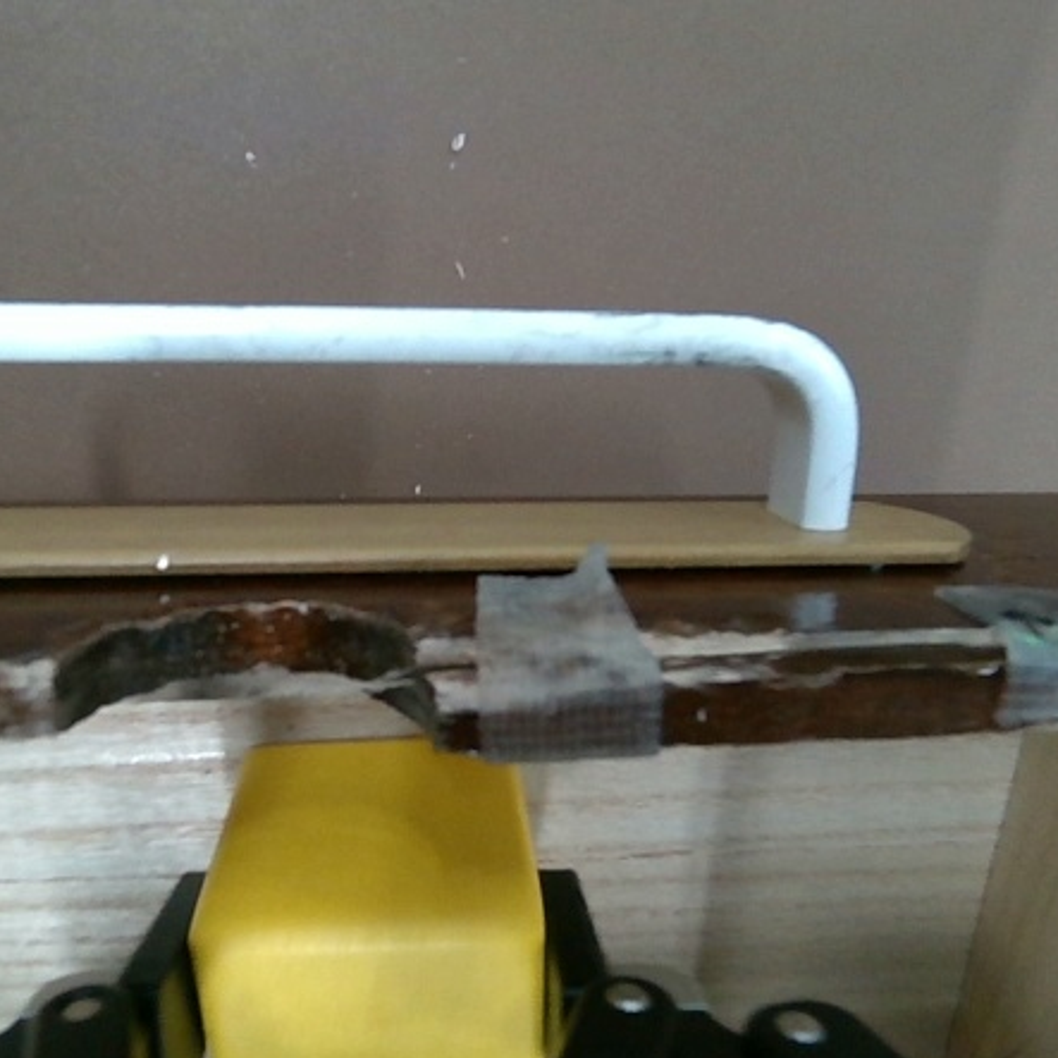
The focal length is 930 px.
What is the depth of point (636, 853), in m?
0.195
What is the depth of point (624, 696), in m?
0.101
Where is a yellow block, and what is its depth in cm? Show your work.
Position in the image: (368, 937)
Opposite edges: (192, 943), (543, 943)
Span in the image = 543 - 192 = 351 px
Actual span ≈ 4.8 cm
Distance from the camera = focal length * actual span / span in the image = 930 * 4.8 / 351 = 12.7 cm
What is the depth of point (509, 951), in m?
0.124
